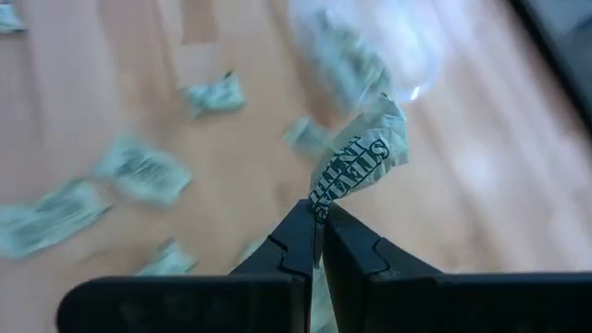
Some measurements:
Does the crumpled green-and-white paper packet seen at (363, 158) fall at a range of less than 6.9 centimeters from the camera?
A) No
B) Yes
A) No
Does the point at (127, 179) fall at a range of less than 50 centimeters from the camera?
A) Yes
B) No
A) Yes
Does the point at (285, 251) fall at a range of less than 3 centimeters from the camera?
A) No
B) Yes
A) No
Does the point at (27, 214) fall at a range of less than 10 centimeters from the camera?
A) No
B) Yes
A) No
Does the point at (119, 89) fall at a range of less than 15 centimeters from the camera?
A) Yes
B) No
B) No
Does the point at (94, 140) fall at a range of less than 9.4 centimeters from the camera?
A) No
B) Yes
A) No
